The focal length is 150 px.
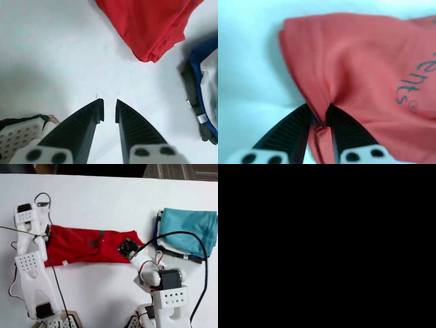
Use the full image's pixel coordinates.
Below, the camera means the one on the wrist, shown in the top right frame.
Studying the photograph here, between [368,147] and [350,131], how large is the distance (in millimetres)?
16

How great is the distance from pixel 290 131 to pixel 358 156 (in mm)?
41

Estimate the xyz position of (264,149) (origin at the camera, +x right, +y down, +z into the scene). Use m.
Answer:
(-0.030, 0.035, 0.079)

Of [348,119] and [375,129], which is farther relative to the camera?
[375,129]

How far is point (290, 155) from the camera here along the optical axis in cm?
7.8

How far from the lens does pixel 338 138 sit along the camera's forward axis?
0.290 ft

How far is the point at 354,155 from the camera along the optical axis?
0.075 m

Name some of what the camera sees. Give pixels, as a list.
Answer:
- red cloth (364, 68)

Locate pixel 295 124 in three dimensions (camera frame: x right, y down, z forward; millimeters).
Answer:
(-18, 28, 99)

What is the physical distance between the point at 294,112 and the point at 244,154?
4.2cm

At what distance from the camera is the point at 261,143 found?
0.083 m

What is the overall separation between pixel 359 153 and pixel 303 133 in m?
0.037

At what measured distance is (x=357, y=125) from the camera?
9.8cm

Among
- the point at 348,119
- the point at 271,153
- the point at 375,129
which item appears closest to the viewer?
the point at 271,153

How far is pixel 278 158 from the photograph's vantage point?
2.87 inches

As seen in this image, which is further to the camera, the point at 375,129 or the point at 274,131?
the point at 375,129

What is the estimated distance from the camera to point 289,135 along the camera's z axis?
9.0 centimetres

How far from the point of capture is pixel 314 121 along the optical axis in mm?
124
